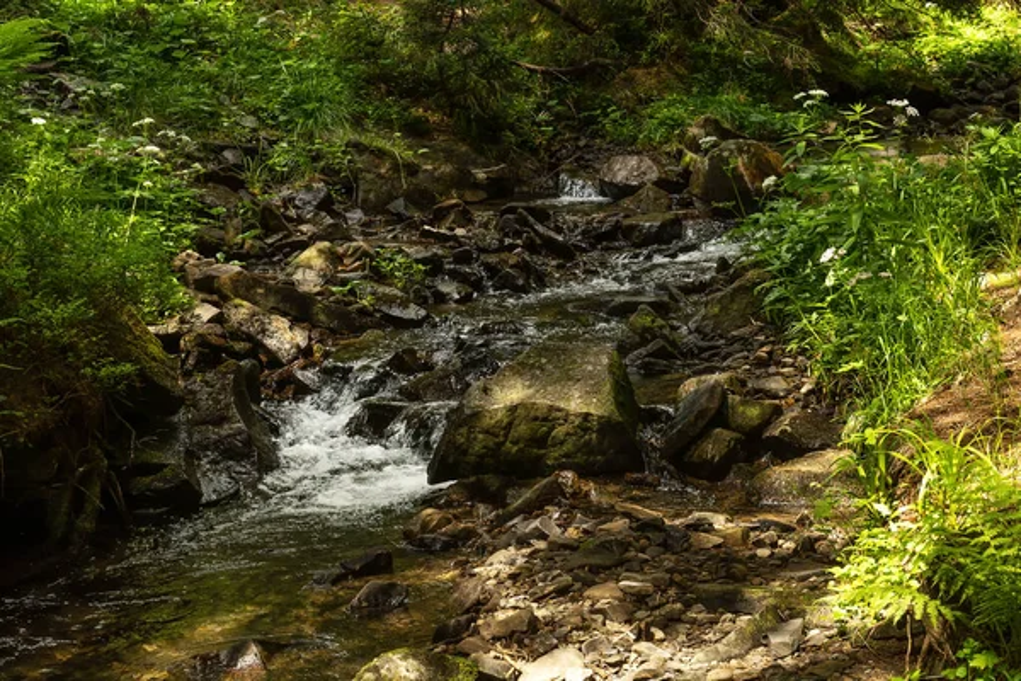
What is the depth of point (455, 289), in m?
9.359
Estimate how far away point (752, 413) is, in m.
5.885
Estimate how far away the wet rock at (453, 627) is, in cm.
400.4
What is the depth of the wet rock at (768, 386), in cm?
635.2
